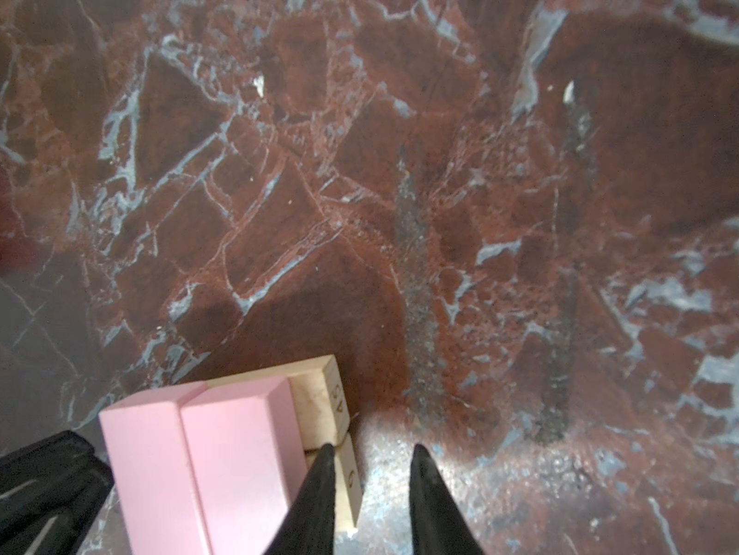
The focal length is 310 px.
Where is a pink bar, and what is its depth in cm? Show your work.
Pixel: (240, 421)
Opposite edges: (196, 480), (304, 456)
Apparent size = sqrt((304 - 196)^2 + (480 - 456)^2) = 111 px
True size: about 3.3 cm
Depth = focal length * true size / apparent size = 310 * 3.3 / 111 = 9.2 cm
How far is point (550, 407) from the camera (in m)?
0.104
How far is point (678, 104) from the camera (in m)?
0.091
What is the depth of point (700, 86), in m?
0.090
